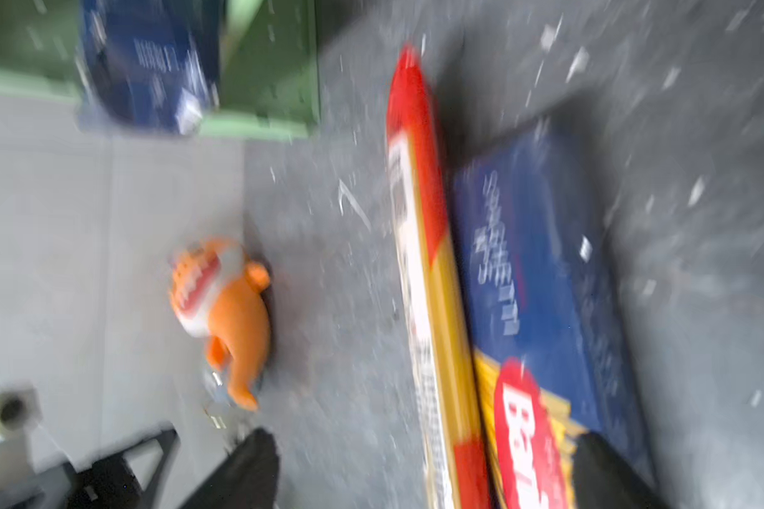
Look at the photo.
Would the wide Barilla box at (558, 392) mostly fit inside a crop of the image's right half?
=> Yes
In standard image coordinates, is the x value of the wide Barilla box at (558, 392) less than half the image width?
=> No
